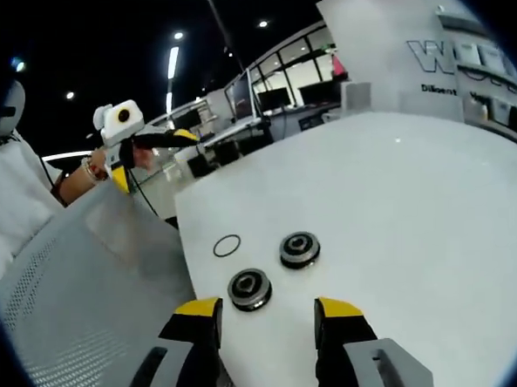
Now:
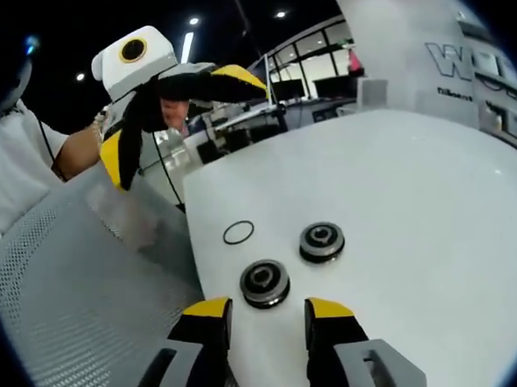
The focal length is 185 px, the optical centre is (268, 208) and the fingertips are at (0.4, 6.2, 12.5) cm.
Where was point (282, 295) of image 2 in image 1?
[264, 298]
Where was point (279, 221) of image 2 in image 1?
[262, 233]
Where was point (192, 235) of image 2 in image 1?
[185, 250]
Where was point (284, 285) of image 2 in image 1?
[266, 290]
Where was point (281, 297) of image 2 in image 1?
[264, 300]
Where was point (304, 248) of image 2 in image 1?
[284, 257]
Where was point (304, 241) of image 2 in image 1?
[283, 251]
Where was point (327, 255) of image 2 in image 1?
[304, 261]
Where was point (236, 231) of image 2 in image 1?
[225, 244]
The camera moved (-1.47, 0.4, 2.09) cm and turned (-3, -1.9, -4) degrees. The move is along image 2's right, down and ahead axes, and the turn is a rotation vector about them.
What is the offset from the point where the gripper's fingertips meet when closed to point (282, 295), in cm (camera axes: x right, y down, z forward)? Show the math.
Match in image 1: (264, 298)
Lens distortion: too large to triangulate
Depth by eye ≈ 13.4 cm
Right of the camera ≈ 1.1 cm
Down from the camera ≈ 6.8 cm
From the fingertips = (right, down, depth) - fingertips = (1.1, 6.8, 13.4) - (0.4, 6.2, 12.5) = (0.7, 0.6, 0.9) cm
Would the fingertips close on that exact spot? maybe
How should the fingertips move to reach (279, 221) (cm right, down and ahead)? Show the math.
Match in image 1: (262, 233)
Lens distortion: small
Corrected for the turn = (262, 233) rotated by (3, 1.9, 4) degrees = (267, 223)
Disparity in x = 267 - 279 = -12 px
Pixels from centre = 267 - 268 = -1 px
Depth = (focal length × move right - pixels from centre × move ahead) / disparity = (185 × (-1.47) - (-1) × 2.09) / (-12) = (-271.95 - (-2.09)) / (-12) = -269.86 / (-12) = 22.5 cm
Right of the camera = (x - centre x) × depth / focal length = (279 - 268) × 22.5 / 185 = 1.3 cm
Down from the camera = (y - centre y) × depth / focal length = (221 - 208) × 22.5 / 185 = 1.6 cm
From the fingertips = (right, down, depth) - fingertips = (1.3, 1.6, 22.5) - (0.4, 6.2, 12.5) = (0.9, -4.6, 10.0) cm
Would the fingertips close on that exact spot? no
